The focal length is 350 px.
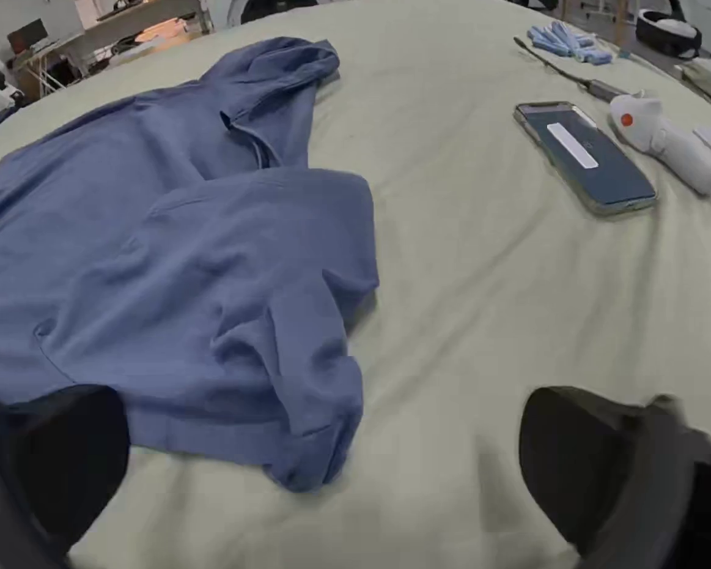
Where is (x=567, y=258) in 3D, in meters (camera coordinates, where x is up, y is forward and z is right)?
(0.010, 0.183, 0.125)

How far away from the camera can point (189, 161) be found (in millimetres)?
265

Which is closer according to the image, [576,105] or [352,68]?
[576,105]

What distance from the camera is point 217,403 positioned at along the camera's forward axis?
0.15 metres

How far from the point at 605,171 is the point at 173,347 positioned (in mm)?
314

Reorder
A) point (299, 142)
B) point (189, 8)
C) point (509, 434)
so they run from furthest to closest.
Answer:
point (189, 8) → point (299, 142) → point (509, 434)

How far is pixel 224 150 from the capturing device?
0.902 ft

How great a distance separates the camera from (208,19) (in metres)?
1.07

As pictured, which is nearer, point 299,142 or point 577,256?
point 577,256

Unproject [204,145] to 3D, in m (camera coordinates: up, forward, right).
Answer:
(0.125, 0.280, -0.139)

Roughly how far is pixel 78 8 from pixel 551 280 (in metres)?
6.75

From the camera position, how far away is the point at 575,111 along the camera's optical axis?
26.8cm

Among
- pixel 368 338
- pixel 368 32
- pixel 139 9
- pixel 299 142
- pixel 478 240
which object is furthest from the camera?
pixel 139 9

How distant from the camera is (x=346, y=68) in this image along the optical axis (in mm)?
393

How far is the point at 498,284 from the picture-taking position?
180mm

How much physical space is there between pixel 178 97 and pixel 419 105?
300 mm

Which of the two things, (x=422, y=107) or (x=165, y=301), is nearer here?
(x=165, y=301)

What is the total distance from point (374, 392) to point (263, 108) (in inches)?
11.18

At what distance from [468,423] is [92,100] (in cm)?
86.3

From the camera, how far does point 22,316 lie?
0.18 meters

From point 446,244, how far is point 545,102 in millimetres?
217

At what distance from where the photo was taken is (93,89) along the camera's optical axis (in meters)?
0.62

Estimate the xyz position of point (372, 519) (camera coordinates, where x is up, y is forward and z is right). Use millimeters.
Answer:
(-95, 121, 9)
